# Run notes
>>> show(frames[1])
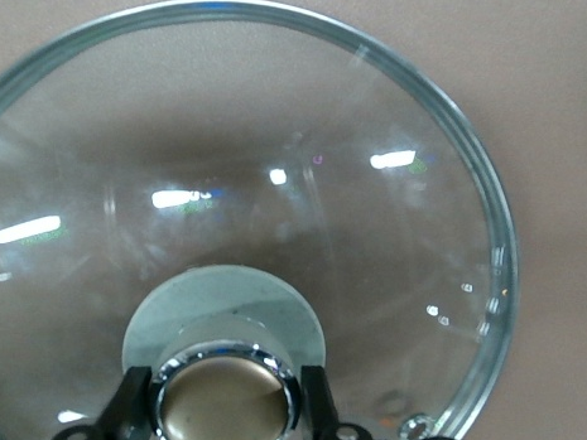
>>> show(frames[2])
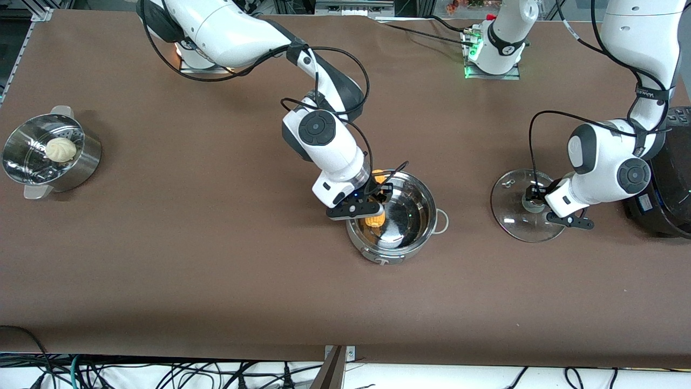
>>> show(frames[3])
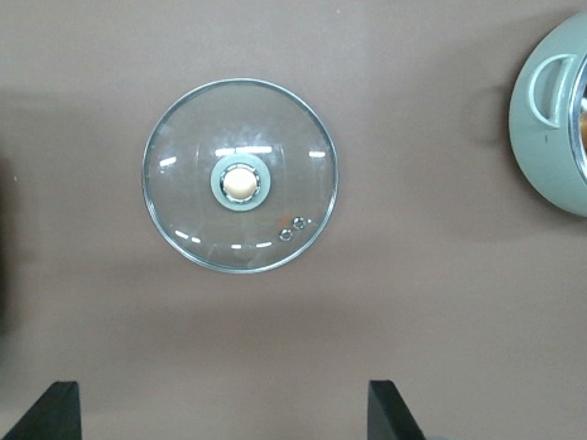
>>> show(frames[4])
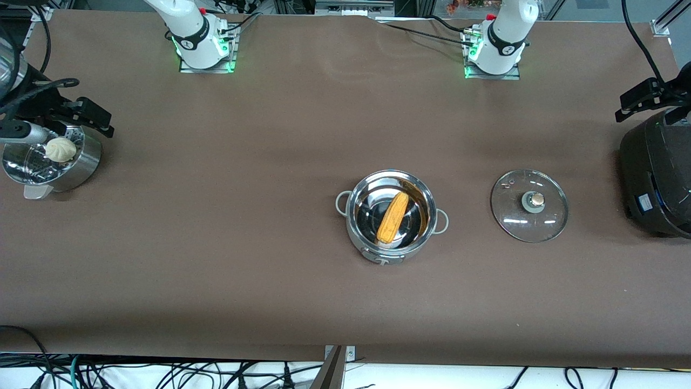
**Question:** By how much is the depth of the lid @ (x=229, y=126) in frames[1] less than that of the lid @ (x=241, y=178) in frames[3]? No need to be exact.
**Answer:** 36 cm.

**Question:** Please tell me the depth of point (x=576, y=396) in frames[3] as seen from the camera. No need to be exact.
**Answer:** About 68 cm.

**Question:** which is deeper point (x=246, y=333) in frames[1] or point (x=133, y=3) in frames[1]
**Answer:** Point (x=133, y=3) in frames[1].

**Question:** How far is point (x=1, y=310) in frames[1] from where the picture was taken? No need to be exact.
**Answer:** About 19 cm.

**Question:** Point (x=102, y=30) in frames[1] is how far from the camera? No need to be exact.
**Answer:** About 16 cm.

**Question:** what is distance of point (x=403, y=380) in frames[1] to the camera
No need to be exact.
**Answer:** About 21 cm.

